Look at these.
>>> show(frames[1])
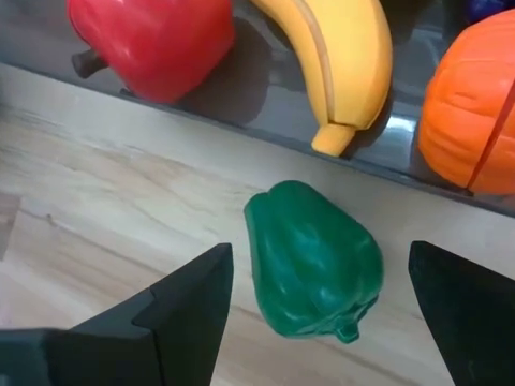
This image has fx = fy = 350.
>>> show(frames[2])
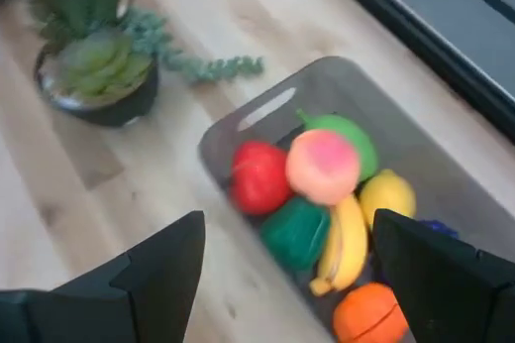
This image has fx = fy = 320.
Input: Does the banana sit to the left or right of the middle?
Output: right
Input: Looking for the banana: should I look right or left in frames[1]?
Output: right
